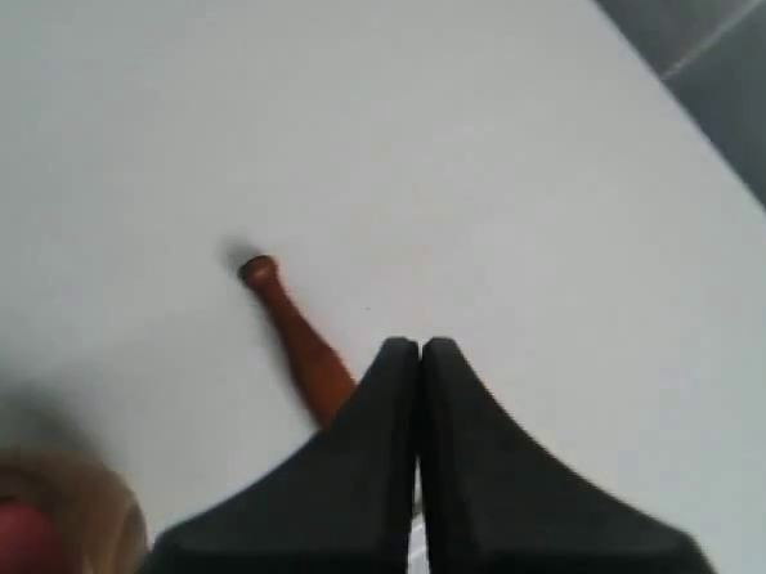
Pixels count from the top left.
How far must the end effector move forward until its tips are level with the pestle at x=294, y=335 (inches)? 9.4 in
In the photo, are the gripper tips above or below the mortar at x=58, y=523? Above
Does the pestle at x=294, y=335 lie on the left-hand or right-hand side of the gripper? Left
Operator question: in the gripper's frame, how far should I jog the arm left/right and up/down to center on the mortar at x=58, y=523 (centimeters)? Left: 13.5 cm / down: 11.3 cm
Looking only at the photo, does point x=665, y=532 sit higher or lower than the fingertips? Lower
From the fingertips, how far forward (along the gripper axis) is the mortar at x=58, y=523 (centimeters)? 9.2 cm
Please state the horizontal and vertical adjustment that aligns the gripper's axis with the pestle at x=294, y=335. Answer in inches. Left: 2.7 in / down: 4.5 in
